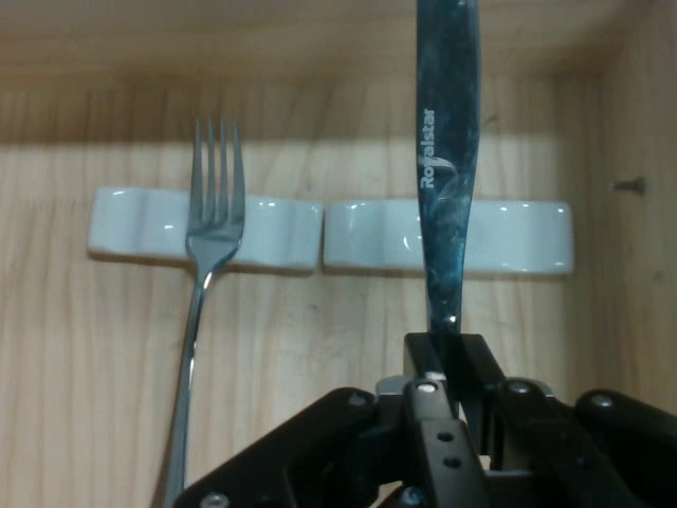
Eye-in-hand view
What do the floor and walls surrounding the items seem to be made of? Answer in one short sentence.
They seem to be made of light-coloured wood.

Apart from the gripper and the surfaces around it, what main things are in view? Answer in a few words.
fork, knife, two white rests

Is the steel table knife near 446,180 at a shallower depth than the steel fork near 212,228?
Yes.

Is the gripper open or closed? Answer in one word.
Closed

